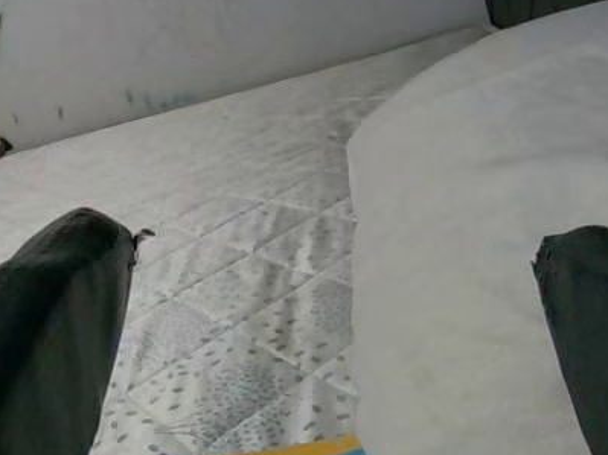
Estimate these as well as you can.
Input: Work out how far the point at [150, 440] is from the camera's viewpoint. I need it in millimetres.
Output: 419 millimetres
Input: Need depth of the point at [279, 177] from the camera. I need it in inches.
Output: 33.0 inches
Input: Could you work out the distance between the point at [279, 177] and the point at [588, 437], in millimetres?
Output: 756 millimetres
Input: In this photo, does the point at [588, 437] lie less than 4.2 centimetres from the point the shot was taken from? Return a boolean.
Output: false
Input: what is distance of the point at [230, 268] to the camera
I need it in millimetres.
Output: 629 millimetres
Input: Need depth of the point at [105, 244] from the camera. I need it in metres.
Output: 0.089 metres
